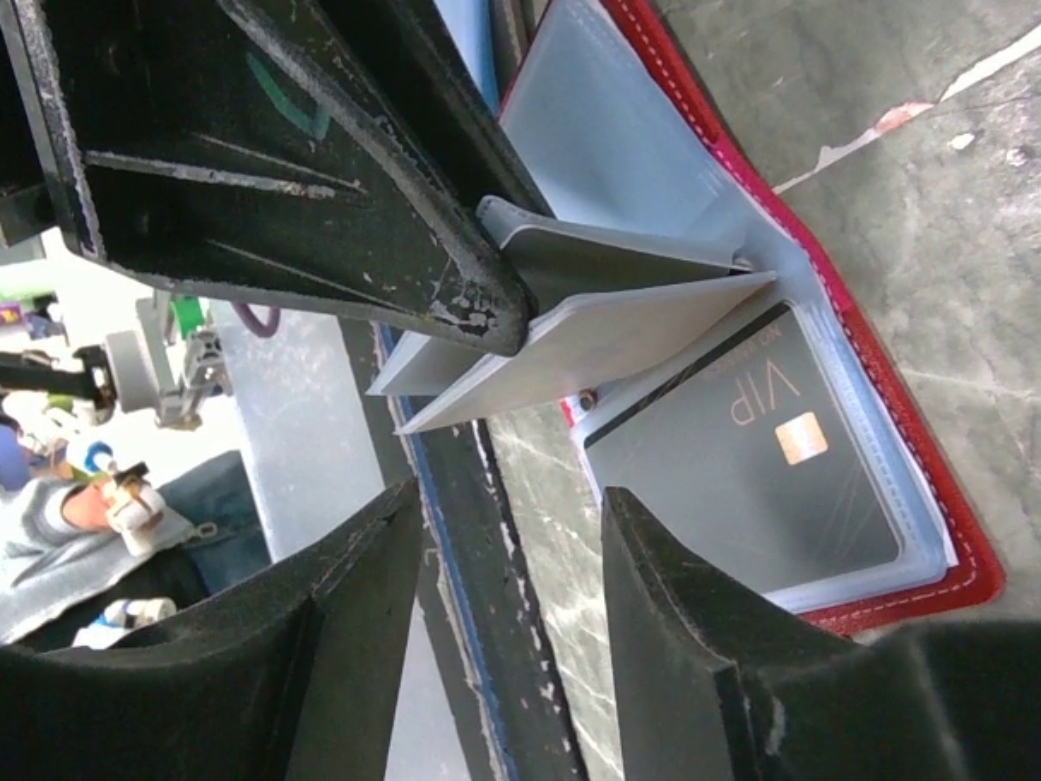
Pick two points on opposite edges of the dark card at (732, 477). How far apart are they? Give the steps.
Physical size ≈ 5.4 cm
Opposite edges: (683, 370), (783, 587)
Size in pixels = √((783 − 683)² + (587 − 370)²) = 239 px
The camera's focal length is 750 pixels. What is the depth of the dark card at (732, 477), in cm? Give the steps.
Distance from the camera = focal length × physical size / size in pixels = 750 × 5.4 / 239 = 16.9 cm
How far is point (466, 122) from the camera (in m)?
0.132
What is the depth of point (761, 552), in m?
0.164
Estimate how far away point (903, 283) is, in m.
0.134
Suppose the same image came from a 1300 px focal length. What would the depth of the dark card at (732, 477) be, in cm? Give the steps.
Distance from the camera = focal length × physical size / size in pixels = 1300 × 5.4 / 239 = 29.4 cm
